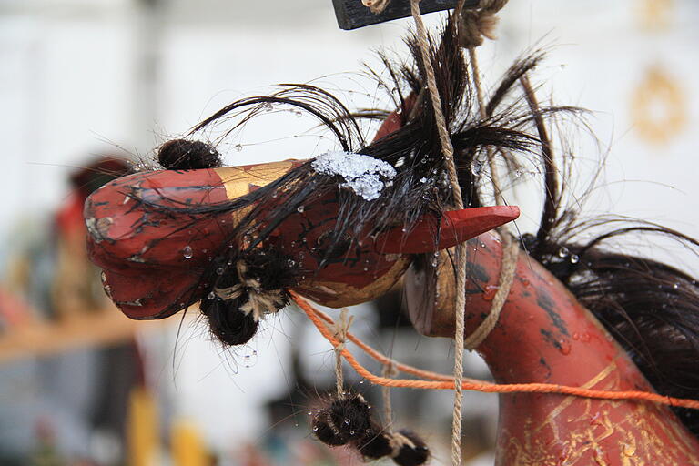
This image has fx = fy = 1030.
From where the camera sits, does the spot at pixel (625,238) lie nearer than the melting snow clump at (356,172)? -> No
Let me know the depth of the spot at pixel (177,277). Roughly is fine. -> 34 centimeters
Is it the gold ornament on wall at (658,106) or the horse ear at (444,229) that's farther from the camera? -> The gold ornament on wall
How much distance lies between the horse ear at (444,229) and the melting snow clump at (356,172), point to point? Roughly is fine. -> 3 centimeters
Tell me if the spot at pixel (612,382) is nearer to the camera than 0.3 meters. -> No
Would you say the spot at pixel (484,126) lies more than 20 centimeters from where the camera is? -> Yes
